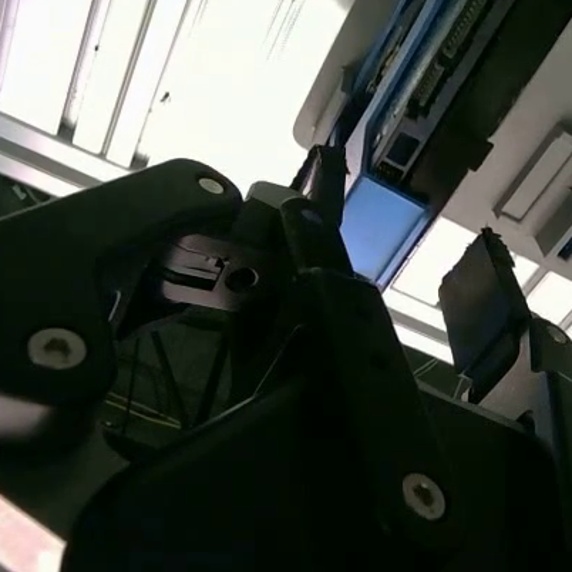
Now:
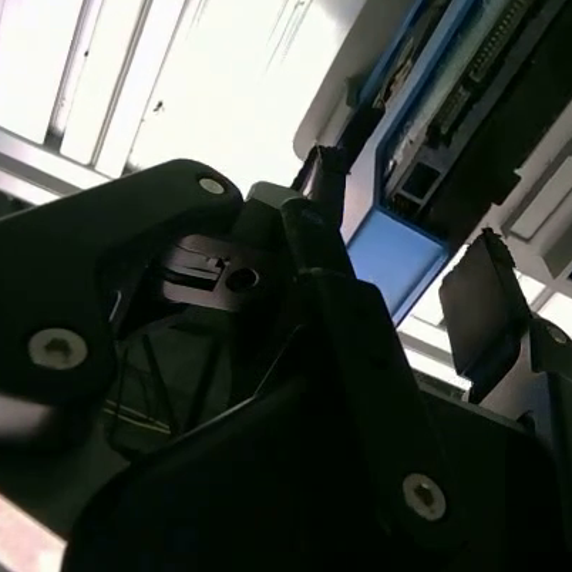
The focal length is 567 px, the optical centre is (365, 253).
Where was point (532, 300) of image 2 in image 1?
[527, 283]
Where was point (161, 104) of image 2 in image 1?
[168, 95]
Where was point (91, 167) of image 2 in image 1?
[102, 156]
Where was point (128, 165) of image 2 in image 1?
[137, 154]
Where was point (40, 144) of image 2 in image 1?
[54, 135]
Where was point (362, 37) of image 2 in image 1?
[356, 26]
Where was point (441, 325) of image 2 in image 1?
[436, 306]
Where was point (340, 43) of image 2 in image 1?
[337, 31]
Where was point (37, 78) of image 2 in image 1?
[51, 72]
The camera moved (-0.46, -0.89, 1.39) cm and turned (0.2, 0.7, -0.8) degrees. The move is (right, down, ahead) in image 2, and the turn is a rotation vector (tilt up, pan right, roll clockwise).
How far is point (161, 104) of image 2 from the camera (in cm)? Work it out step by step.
Match in image 1: (168, 95)
Lens distortion: small
With the camera's turn undone = (168, 95) rotated by (-0.2, -0.7, 0.8) degrees = (163, 94)
Parallax in y = 94 - 104 = -10 px
Pixels from centre = 94 - 253 = -159 px
Depth = (focal length * move down - pixels from centre * move ahead) / parallax = (567 * (-0.89) - (-159) * 1.39) / (-10) = (-504.63 - (-221.01)) / (-10) = -283.62 / (-10) = 28.4 cm
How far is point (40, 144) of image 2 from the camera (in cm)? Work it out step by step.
Match in image 1: (54, 135)
Lens distortion: small
With the camera's turn undone = (54, 135) rotated by (-0.2, -0.7, 0.8) degrees = (47, 132)
Parallax in y = 132 - 144 = -12 px
Pixels from centre = 132 - 253 = -121 px
Depth = (focal length * move down - pixels from centre * move ahead) / parallax = (567 * (-0.89) - (-121) * 1.39) / (-12) = (-504.63 - (-168.19)) / (-12) = -336.44 / (-12) = 28.0 cm
